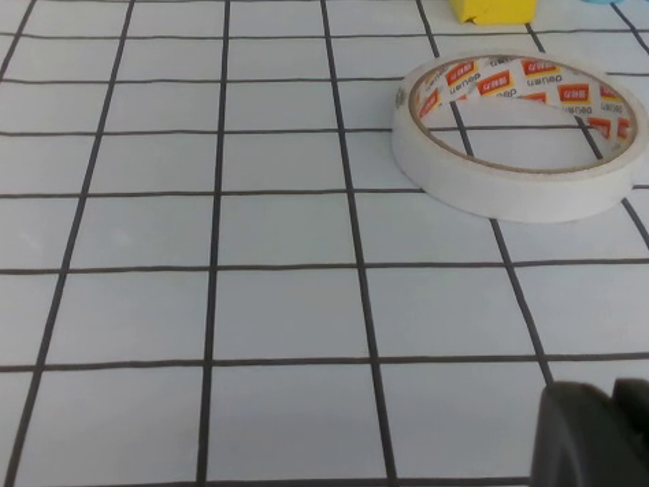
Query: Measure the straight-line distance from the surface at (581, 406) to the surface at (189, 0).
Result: About 0.390 m, straight-line.
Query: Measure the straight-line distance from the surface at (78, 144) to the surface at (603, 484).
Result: About 0.292 m, straight-line.
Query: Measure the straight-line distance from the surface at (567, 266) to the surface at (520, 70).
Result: About 0.114 m, straight-line.
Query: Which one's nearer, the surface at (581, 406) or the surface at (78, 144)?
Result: Going with the surface at (581, 406).
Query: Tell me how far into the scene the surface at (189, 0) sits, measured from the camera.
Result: The depth is 0.449 m.
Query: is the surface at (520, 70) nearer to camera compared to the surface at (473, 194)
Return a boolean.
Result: False
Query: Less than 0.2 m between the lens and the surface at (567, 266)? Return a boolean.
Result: False
